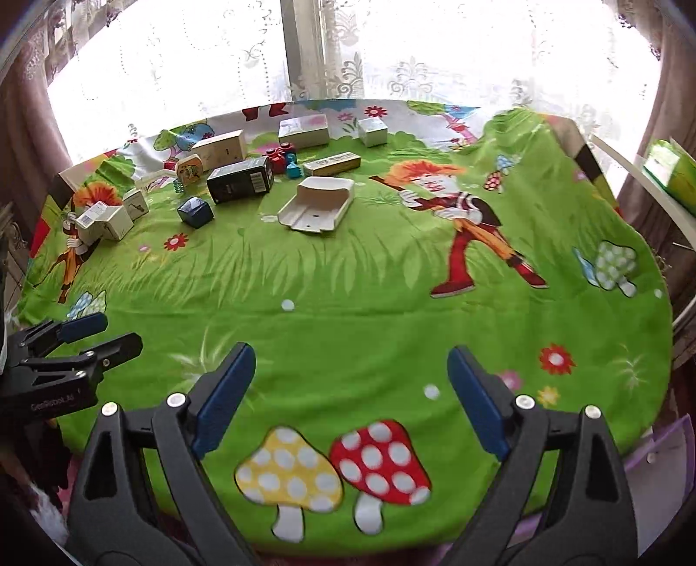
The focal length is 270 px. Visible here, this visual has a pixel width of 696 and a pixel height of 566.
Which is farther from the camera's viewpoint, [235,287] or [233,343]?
[235,287]

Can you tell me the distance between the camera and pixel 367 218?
0.910 feet

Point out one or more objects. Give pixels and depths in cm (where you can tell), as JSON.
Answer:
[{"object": "black box", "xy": [239, 178], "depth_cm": 30.6}, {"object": "open cream tray-like box", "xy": [318, 204], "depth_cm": 28.8}, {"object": "green package", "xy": [670, 174]}]

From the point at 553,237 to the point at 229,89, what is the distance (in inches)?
25.76

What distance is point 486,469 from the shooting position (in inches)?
4.30

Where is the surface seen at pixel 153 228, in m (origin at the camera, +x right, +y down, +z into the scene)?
(-0.284, -0.061, 0.304)

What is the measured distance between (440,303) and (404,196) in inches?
6.14

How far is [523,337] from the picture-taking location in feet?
0.55

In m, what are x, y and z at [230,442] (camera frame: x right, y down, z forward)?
(-0.077, 0.109, 0.132)

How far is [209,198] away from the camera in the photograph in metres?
0.34

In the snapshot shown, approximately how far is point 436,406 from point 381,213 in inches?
7.95

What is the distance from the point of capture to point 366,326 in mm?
189

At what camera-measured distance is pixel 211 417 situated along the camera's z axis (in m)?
0.07

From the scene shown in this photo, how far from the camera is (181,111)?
463mm

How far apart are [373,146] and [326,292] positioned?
0.32 m

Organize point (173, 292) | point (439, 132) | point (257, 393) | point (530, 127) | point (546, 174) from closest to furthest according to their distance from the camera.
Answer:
point (257, 393), point (173, 292), point (546, 174), point (530, 127), point (439, 132)

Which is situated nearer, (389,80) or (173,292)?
(173,292)

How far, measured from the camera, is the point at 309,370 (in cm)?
16.7
